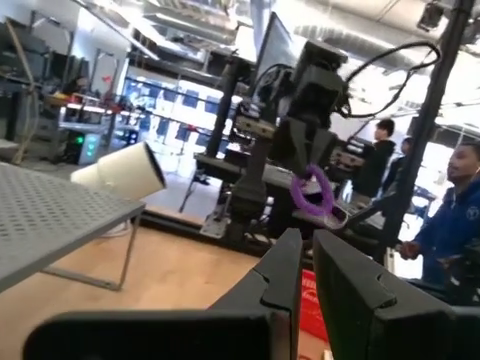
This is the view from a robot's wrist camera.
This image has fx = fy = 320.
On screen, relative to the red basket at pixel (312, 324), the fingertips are higher.
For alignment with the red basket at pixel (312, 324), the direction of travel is right.
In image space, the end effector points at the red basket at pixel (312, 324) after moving down.
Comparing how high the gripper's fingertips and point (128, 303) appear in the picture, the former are higher.
